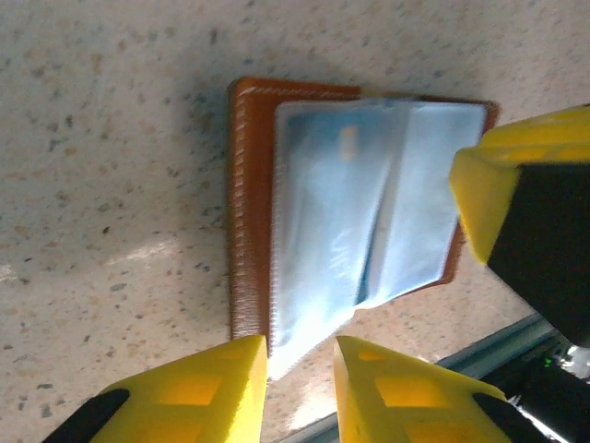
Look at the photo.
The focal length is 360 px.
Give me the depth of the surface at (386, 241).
Approximately 16cm.
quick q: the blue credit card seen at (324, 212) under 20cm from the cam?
Yep.
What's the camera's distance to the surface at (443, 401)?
It's 6cm away.
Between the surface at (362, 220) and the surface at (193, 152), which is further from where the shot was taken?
My answer is the surface at (362, 220).
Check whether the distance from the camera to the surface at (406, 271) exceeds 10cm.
Yep.
